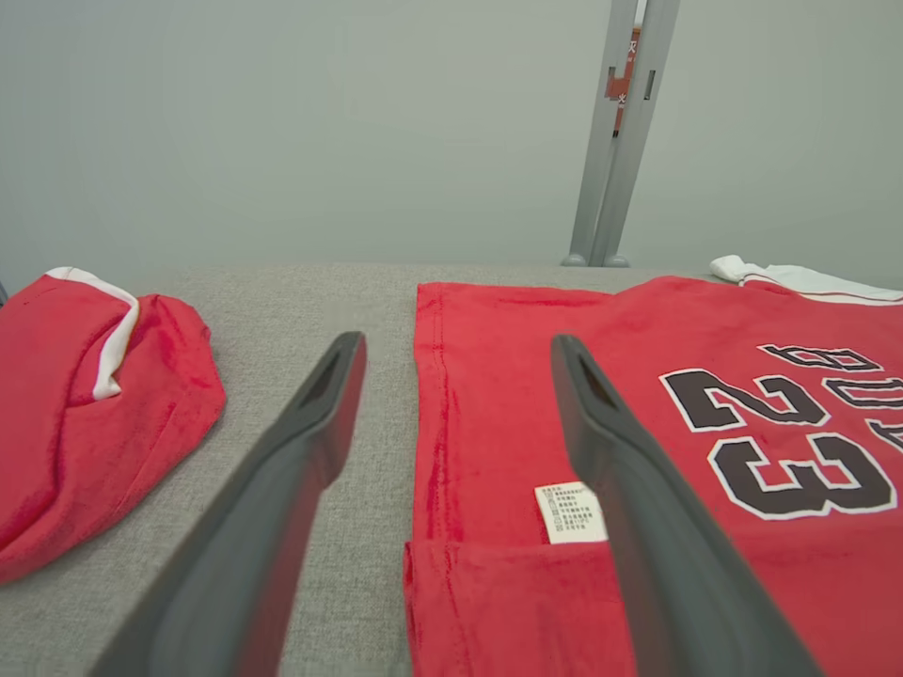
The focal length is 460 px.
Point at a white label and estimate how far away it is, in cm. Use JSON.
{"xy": [566, 511], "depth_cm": 19.8}
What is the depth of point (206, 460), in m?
0.223
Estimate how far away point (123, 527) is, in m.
0.195
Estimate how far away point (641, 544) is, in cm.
6.4
